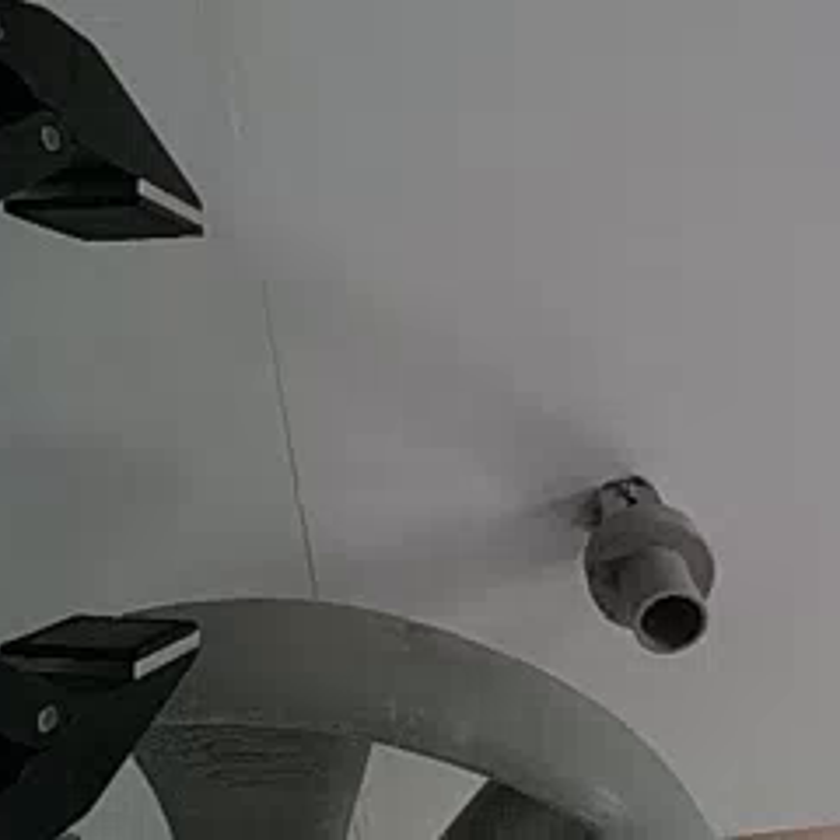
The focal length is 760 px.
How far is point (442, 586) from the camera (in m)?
0.48
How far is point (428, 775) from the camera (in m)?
0.53
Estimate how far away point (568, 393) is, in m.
0.44
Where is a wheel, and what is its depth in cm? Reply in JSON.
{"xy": [488, 698], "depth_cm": 19.3}
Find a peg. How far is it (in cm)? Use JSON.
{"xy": [645, 554], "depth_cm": 37.7}
